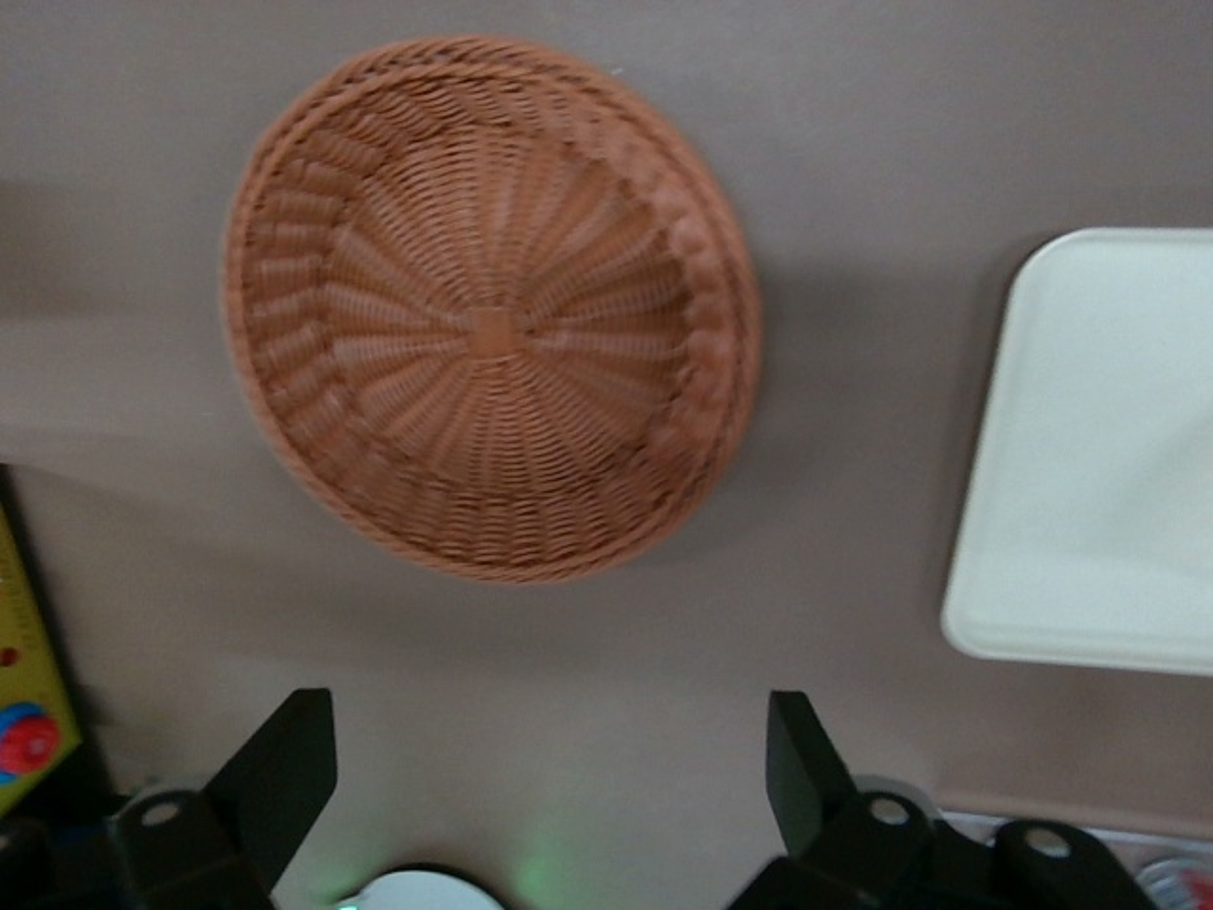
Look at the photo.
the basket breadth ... 0.287 metres
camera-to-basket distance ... 0.418 metres
